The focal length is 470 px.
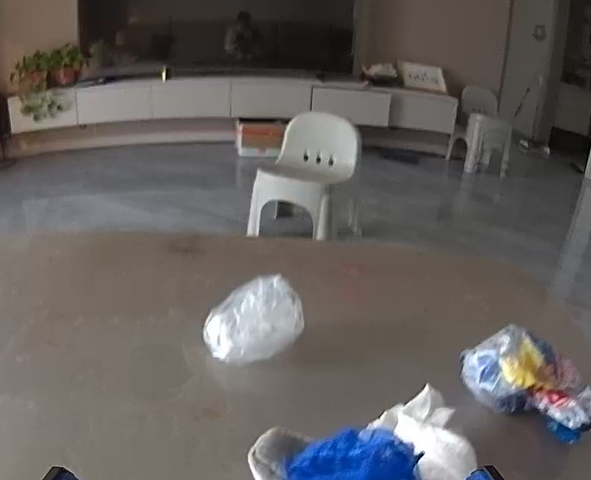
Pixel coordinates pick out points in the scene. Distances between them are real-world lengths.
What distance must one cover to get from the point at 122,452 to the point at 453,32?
3.10 m

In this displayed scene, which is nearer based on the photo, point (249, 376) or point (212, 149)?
point (249, 376)

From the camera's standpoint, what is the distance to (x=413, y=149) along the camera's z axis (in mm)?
2945

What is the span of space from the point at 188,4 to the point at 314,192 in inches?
67.12

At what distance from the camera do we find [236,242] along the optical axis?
0.66m

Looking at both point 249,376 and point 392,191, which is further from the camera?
point 392,191

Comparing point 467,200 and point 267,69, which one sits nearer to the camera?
point 467,200

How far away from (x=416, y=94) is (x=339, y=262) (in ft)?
7.68

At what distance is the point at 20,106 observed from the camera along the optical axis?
2.41 metres

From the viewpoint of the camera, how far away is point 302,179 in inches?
58.05

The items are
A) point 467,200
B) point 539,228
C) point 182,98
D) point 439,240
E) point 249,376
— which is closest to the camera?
point 249,376

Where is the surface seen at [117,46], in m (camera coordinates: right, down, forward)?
(-0.998, -1.193, 2.475)

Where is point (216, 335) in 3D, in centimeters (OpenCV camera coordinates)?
(-7.2, 8.6, 42.0)

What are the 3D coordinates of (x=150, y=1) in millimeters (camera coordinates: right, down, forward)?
(-789, -1430, 2399)

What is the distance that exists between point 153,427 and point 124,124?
105.23 inches

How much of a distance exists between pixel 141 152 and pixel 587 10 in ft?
14.71

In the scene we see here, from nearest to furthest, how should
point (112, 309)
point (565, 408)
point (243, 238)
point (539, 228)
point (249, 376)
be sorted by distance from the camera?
1. point (565, 408)
2. point (249, 376)
3. point (112, 309)
4. point (243, 238)
5. point (539, 228)

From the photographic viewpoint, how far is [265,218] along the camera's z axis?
159.3cm

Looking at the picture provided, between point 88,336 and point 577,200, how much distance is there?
3.06 metres

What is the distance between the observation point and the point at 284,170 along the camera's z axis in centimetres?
154.7

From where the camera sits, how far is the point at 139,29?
96.66 inches

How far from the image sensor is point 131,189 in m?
2.15

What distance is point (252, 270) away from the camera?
596 mm
